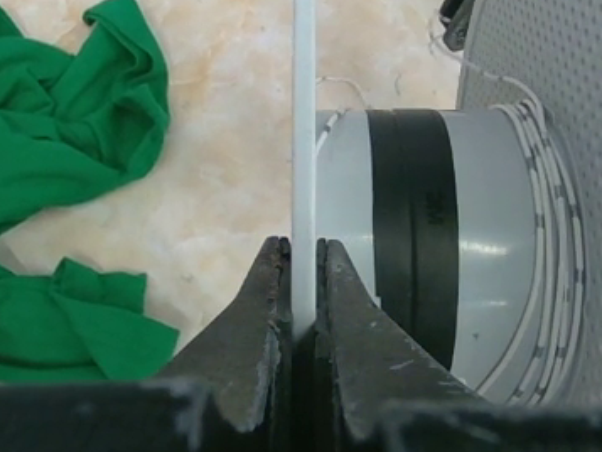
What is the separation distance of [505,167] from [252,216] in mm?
325

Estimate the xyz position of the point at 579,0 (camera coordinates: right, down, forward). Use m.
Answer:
(0.059, -0.047, 0.149)

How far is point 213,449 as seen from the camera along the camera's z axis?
0.041 m

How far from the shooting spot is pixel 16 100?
45.6cm

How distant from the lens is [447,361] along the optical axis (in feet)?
0.545

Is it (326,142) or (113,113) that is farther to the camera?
(113,113)

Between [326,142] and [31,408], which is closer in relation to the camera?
[31,408]

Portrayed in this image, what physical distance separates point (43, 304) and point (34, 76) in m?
0.145

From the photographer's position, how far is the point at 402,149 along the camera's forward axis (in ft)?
0.538

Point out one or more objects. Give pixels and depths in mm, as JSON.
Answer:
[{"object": "spool hub", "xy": [542, 240], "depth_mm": 157}]

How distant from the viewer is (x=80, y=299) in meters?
0.423

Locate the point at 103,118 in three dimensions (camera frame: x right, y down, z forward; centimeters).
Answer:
(-12.7, -7.0, 46.7)

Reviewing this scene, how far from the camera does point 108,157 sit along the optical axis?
1.524 ft

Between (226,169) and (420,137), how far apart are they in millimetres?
330

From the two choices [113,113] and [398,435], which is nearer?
[398,435]

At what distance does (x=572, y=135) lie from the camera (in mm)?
156

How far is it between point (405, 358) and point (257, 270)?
0.043 metres

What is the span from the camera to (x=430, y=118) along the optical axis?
0.175m
